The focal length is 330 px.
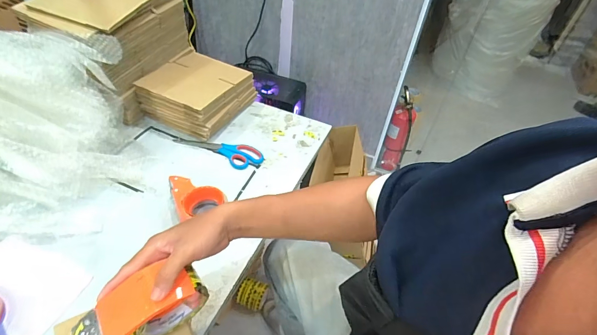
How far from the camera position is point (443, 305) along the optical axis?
24.7 centimetres

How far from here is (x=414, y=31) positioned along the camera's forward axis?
135.4cm

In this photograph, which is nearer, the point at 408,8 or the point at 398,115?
the point at 408,8

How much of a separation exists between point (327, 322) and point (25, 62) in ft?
2.436

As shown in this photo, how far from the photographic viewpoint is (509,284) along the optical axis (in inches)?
7.44

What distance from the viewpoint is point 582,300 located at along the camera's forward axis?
0.537 ft

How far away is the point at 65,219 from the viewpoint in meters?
0.651

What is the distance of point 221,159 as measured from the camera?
820 millimetres

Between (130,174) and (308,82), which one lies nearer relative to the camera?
(130,174)

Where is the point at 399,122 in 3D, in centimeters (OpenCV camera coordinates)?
(50.6, -22.7, 167.1)

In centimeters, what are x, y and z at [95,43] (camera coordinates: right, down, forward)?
(-40.7, -24.8, 67.1)

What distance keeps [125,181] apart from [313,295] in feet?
1.557

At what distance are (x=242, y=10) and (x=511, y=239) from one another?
5.376 ft

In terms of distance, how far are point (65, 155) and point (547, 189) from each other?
2.626 ft

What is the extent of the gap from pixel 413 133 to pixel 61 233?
1.765 meters

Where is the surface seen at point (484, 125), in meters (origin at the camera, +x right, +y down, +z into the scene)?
(1.225, -0.273, 2.197)

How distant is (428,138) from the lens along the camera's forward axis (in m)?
1.944

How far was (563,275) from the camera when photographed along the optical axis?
177 millimetres

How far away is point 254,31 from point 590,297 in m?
1.664

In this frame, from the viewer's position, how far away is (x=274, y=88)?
5.262 ft

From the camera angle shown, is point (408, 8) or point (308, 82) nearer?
point (408, 8)

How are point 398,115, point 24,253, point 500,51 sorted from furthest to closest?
point 500,51 → point 398,115 → point 24,253

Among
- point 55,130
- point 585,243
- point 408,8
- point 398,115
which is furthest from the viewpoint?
point 398,115
